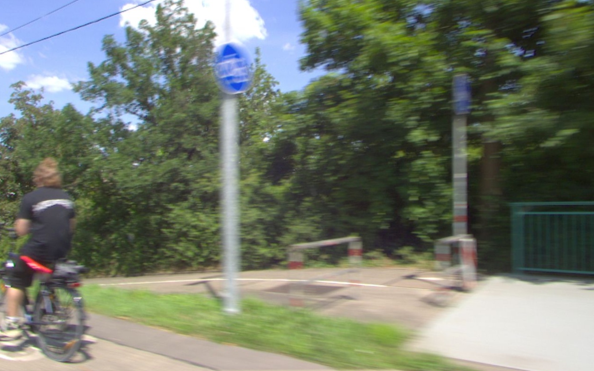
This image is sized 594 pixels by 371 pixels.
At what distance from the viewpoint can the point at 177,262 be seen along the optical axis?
569 inches

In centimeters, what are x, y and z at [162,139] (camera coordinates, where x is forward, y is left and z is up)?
(1573, 465, 152)

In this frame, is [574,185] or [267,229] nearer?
[574,185]

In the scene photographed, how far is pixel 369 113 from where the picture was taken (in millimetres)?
9835

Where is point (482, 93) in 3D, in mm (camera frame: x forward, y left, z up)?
(9741, -3771, 1803)

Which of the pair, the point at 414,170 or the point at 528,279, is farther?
the point at 414,170

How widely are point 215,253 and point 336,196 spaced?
4345 millimetres

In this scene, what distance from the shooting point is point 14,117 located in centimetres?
2717

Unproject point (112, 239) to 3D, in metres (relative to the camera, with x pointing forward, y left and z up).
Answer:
(16.97, 6.97, -1.95)

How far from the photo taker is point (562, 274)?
28.7ft

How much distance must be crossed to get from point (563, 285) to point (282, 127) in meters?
6.47

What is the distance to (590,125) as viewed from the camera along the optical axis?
820cm

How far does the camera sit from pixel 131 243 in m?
16.0

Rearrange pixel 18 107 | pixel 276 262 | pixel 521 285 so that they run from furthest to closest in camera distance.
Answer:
pixel 18 107
pixel 276 262
pixel 521 285

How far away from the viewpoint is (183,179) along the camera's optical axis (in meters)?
15.7

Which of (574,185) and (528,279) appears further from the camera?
(574,185)

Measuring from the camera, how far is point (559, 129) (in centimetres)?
775

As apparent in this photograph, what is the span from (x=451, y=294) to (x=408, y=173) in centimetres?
368

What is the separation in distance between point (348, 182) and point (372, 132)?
1619mm

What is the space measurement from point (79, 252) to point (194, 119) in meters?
14.2

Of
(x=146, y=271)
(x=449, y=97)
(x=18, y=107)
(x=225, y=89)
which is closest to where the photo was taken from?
(x=225, y=89)

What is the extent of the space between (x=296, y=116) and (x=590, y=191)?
20.0 feet

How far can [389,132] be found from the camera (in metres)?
10.2
